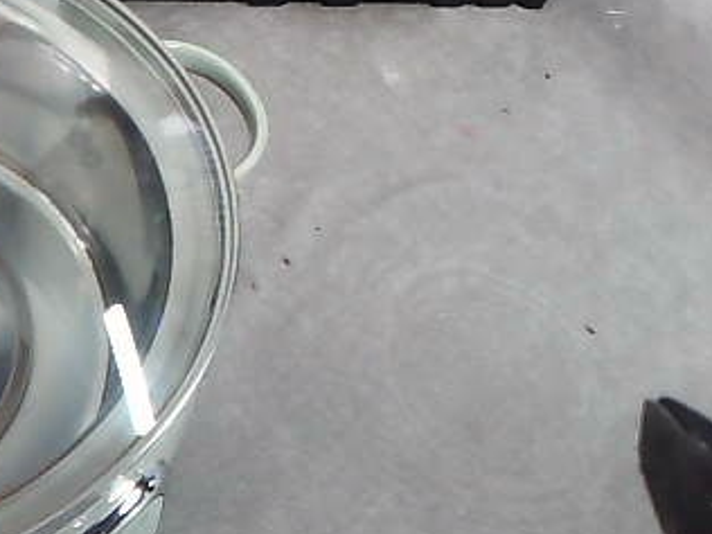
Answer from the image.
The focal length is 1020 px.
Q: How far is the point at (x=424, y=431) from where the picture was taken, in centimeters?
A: around 47.5 centimeters
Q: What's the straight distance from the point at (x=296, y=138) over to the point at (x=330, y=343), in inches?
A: around 5.0 inches
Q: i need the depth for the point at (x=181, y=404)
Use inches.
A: around 11.2 inches
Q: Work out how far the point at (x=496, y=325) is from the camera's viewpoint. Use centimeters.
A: around 52.4 centimeters
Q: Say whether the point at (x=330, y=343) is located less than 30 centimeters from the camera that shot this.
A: no
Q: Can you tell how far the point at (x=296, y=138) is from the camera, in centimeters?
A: around 55.1 centimeters
